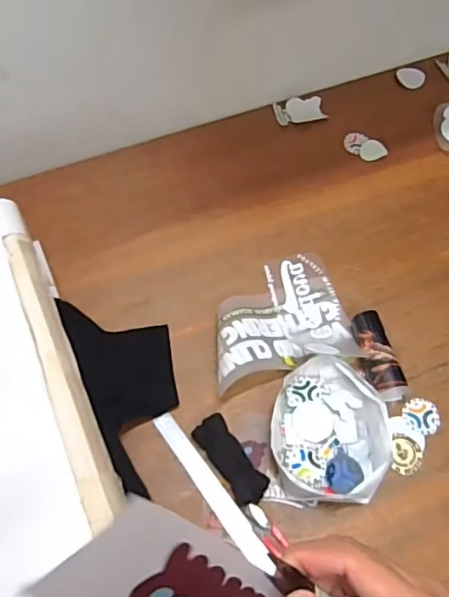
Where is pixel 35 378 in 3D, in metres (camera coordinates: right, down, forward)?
(-0.220, 0.093, 0.634)

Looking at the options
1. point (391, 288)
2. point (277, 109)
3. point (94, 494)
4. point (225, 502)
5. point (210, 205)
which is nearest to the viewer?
point (94, 494)

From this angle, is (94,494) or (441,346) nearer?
(94,494)

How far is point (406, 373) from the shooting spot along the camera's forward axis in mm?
826

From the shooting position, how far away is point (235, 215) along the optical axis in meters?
0.96

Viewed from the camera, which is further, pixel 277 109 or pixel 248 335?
pixel 277 109

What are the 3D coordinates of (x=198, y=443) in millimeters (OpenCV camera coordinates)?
(-36, 204, 754)

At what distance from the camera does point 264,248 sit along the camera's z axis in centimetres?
92.9

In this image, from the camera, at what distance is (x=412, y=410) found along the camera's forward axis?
0.80 m

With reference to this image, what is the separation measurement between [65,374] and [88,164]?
57.6cm

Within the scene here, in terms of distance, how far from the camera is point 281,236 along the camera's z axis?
3.105 feet

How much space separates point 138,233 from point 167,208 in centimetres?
7.9

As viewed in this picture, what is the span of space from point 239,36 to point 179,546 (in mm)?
1058

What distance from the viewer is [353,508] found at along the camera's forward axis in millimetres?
730

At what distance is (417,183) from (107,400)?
71.1cm

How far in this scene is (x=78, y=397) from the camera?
64.0 cm

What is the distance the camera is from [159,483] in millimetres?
734

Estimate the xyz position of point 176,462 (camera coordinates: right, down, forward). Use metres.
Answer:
(-0.067, 0.231, 0.757)

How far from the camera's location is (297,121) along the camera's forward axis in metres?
1.10

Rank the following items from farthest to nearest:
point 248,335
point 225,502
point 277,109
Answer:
point 277,109, point 248,335, point 225,502

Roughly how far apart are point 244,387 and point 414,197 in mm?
508

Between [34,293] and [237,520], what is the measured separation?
0.40 metres

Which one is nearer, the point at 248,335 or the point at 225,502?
the point at 225,502
